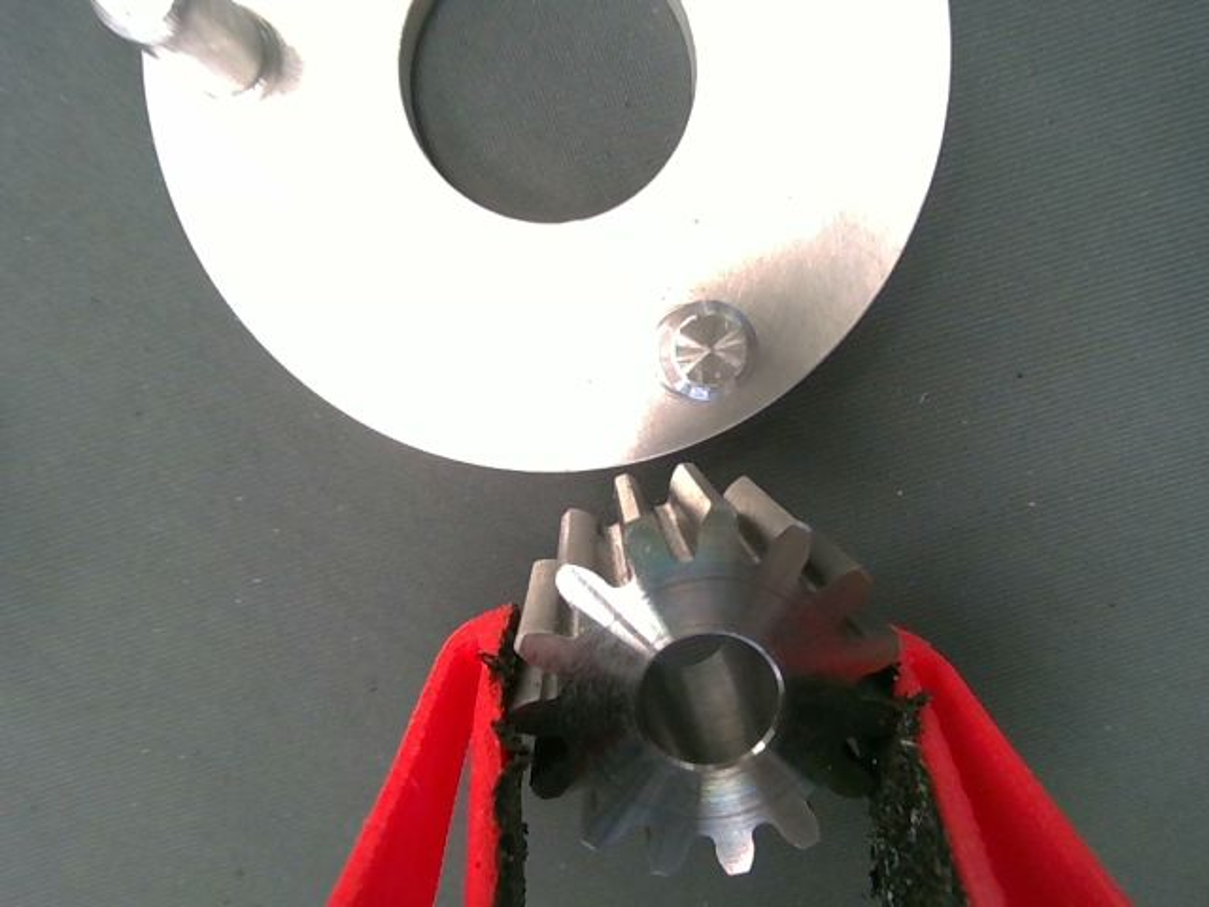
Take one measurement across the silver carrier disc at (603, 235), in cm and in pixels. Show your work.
Real size ≈ 12.4 cm
Opposite edges: (189, 235), (907, 235)
Apparent size = 907 - 189 = 718 px
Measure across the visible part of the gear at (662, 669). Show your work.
Real size ≈ 3.9 cm
Opposite edges: (526, 669), (881, 669)
Apparent size = 881 - 526 = 355 px
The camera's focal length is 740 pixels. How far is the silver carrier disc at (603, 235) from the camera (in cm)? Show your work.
Depth = focal length · real size / apparent size = 740 · 12.4 / 718 = 12.8 cm
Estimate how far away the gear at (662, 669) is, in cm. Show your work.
Depth = focal length · real size / apparent size = 740 · 3.9 / 355 = 8.1 cm
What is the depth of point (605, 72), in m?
0.13
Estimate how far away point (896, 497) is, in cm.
14.0
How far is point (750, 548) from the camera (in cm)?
8.5
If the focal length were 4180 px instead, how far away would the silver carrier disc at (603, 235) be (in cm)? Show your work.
Depth = focal length · real size / apparent size = 4180 · 12.4 / 718 = 72.2 cm
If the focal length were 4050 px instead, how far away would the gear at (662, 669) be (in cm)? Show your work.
Depth = focal length · real size / apparent size = 4050 · 3.9 / 355 = 44.5 cm
